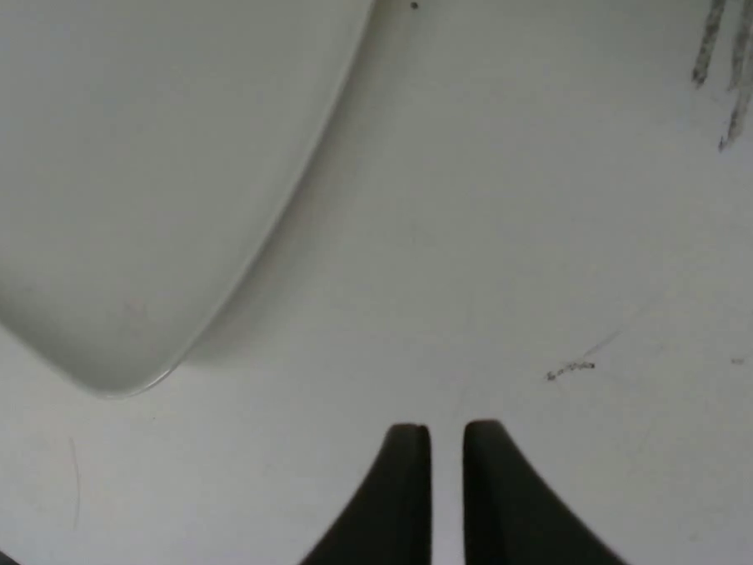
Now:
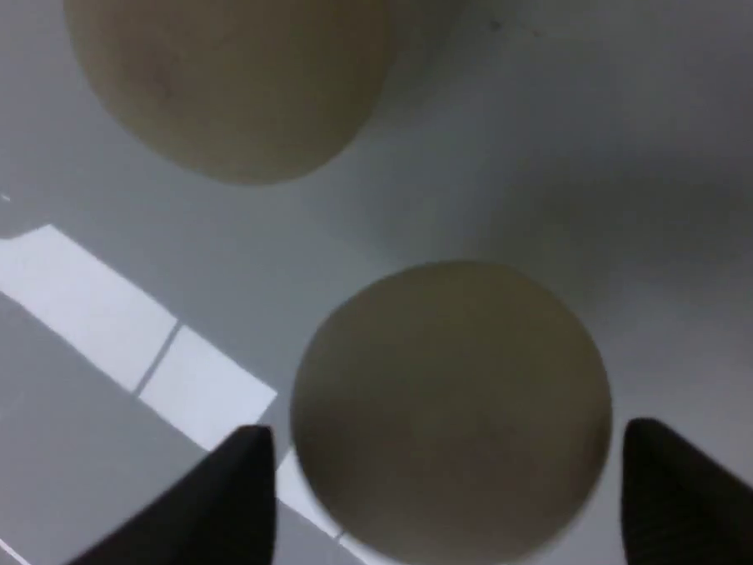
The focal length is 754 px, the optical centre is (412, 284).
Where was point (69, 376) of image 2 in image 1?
[28, 123]
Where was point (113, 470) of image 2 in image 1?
[55, 175]
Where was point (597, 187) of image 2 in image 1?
out of view
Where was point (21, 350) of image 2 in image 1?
[4, 117]
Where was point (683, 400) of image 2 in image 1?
[328, 2]
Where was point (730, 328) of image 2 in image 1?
out of view
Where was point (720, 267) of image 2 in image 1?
out of view
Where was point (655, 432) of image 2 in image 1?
on the gripper
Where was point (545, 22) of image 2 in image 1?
out of view
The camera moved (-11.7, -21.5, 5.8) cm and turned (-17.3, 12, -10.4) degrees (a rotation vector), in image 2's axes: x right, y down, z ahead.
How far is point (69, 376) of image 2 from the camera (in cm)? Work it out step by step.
Match in image 1: (28, 123)
Lens distortion: small
Without the rotation = (28, 123) rotated by (17.3, -12, 10.4) degrees = (-208, -300)
Disparity in y = -300 - 376 = -676 px
Pixels from centre = -300 - 284 = -584 px
Depth = (focal length * move down - pixels from centre * move ahead) / disparity = (754 * (-21.5) - (-584) * 5.8) / (-676) = (-16211 - (-3387.2)) / (-676) = -12823.8 / (-676) = 19.0 cm
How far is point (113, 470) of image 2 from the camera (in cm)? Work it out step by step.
Match in image 1: (55, 175)
Lens distortion: small
Without the rotation = (55, 175) rotated by (17.3, -12, 10.4) degrees = (-167, -213)
Disparity in y = -213 - 470 = -683 px
Pixels from centre = -213 - 284 = -497 px
Depth = (focal length * move down - pixels from centre * move ahead) / disparity = (754 * (-21.5) - (-497) * 5.8) / (-683) = (-16211 - (-2882.6)) / (-683) = -13328.4 / (-683) = 19.5 cm
